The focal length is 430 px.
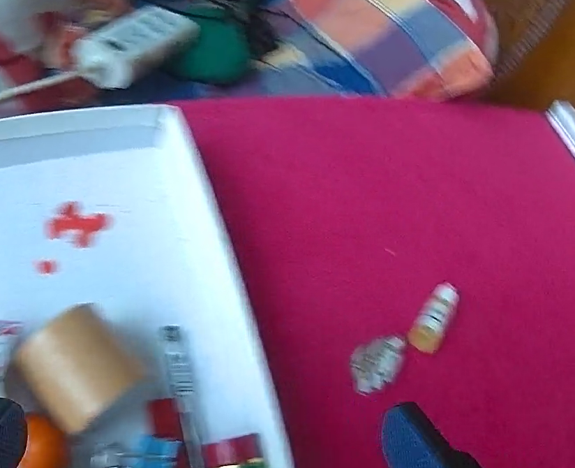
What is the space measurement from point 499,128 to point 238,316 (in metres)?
0.47

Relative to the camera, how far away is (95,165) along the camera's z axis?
0.924 ft

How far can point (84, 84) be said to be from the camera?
0.32 metres

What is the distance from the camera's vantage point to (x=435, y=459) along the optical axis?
80 millimetres

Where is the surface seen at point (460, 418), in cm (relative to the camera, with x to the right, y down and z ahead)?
(13.5, 13.0, 28.1)

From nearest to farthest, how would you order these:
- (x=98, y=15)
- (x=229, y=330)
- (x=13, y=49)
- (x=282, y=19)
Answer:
(x=229, y=330) → (x=13, y=49) → (x=98, y=15) → (x=282, y=19)

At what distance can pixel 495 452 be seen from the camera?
27.6 cm

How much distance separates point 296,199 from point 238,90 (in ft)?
0.56

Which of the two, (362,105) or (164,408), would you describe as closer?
(164,408)

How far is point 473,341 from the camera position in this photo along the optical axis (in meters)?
0.32

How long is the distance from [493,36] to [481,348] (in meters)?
0.38

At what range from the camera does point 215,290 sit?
0.24 metres

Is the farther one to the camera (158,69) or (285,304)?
(158,69)

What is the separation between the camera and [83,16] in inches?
14.30

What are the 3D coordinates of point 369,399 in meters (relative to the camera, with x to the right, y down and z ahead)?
(0.057, 0.106, 0.264)

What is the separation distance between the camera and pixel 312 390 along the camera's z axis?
0.25 m

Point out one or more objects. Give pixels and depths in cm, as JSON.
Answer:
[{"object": "pen", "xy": [192, 433], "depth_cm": 20.9}, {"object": "white tray", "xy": [210, 223], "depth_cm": 24.8}, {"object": "orange ball", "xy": [40, 454], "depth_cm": 15.4}, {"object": "tan cylinder", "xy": [77, 367], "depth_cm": 16.9}]

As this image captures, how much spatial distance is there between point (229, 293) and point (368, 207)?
0.547ft
